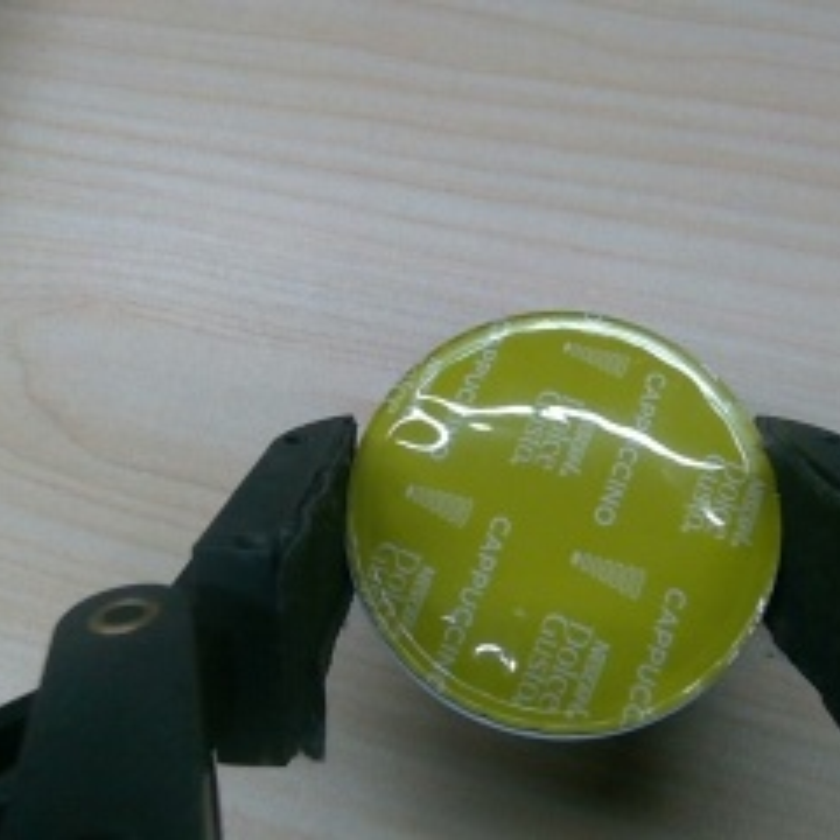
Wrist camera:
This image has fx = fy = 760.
[request] Is the yellow-green capsule at <558, 526> more than 10cm wide, edge to edge?
[reply] no
